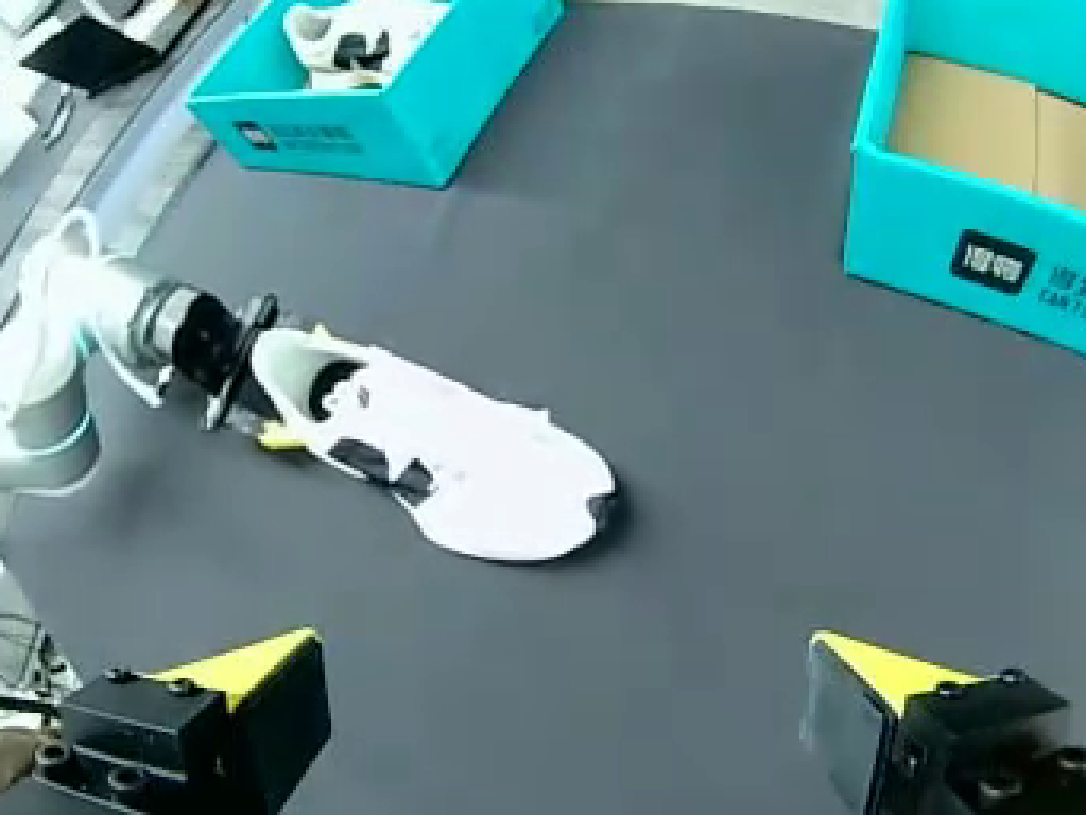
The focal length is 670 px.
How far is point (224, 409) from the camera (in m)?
0.530
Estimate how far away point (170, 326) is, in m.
0.478
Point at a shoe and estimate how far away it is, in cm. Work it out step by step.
Location: (488, 475)
Opposite edges: (402, 508), (451, 380)
Size in the image = √((451 − 402)² + (508 − 380)²) = 137 px
True size ≈ 9.8 cm
Depth = focal length × true size ÷ size in the image = 670 × 9.8 ÷ 137 = 47.9 cm
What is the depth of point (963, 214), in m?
0.365
